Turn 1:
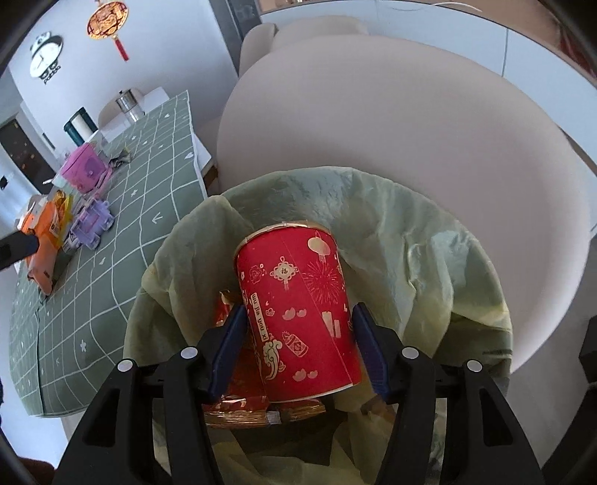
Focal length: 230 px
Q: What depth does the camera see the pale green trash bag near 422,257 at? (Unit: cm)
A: It's 12.2 cm away.
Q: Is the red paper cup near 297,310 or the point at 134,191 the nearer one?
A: The red paper cup near 297,310, it seems.
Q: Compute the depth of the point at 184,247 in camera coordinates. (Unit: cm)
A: Roughly 11.0 cm from the viewpoint.
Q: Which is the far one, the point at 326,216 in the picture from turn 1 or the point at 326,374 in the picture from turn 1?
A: Farther: the point at 326,216 in the picture from turn 1
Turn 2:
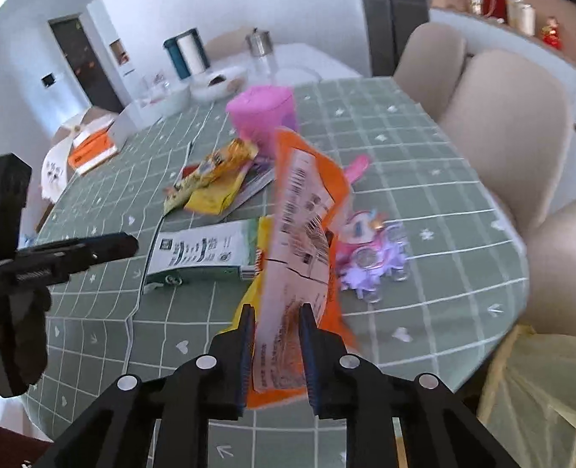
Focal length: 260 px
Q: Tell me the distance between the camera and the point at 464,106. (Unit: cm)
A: Roughly 60.3 cm.
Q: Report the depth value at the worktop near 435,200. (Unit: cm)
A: I'd say 27.1 cm.
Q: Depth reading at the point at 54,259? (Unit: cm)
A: Looks like 11.6 cm.
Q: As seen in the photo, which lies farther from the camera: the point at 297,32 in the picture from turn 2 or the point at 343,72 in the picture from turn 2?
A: That's the point at 297,32 in the picture from turn 2.
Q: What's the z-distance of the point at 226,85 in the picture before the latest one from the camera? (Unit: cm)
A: Depth: 170.4 cm.
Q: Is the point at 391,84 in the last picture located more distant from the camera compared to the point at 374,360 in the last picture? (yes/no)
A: yes
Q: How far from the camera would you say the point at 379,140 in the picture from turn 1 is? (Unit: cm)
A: 14.0 cm or so.
